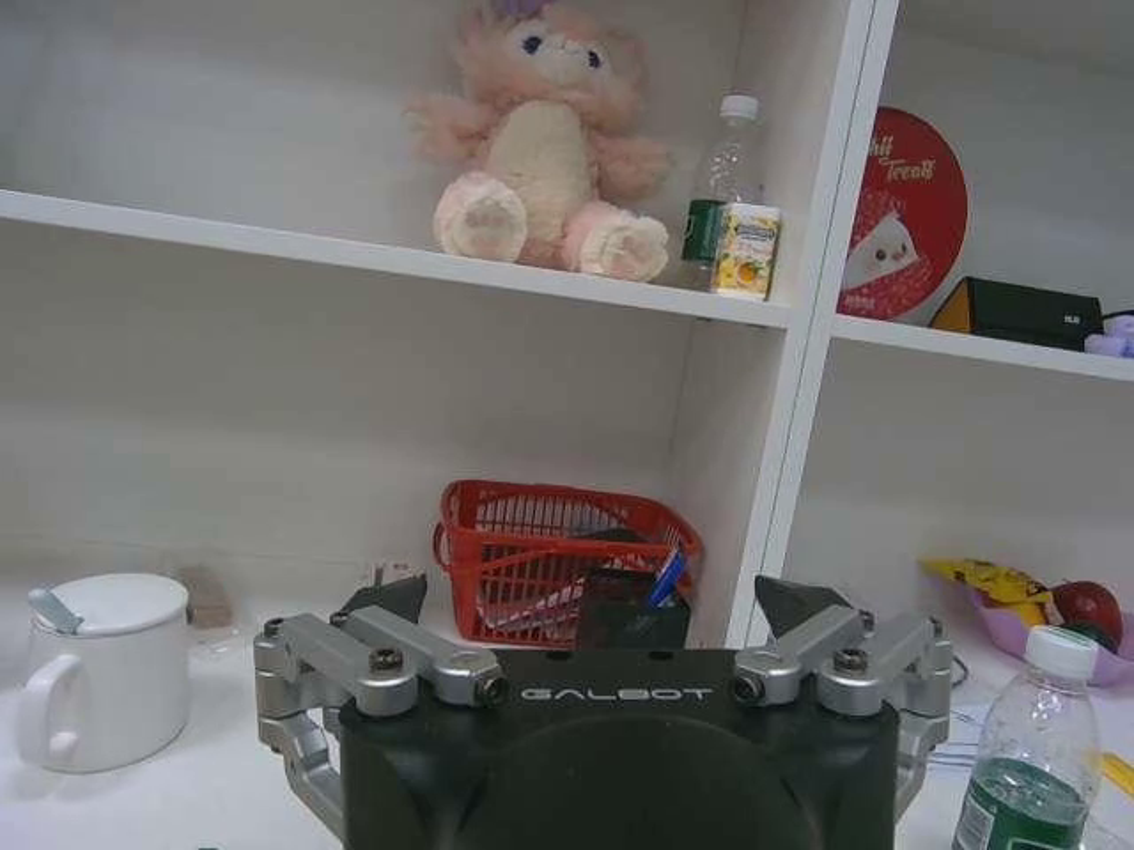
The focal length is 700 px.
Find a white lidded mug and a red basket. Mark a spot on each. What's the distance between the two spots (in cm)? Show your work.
White lidded mug: pixel (100, 664), depth ≈ 41.5 cm
Red basket: pixel (564, 558), depth ≈ 63.1 cm
Difference in the image plane ≈ 28.4 cm
Depth difference = 63.1 - 41.5 = 21.6 cm
Distance = √(difference in the image plane² + depth difference²) = √(28.4² + 21.6²) = 35.7 cm
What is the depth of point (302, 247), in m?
0.495
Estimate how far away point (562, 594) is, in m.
0.649
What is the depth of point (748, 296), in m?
0.591
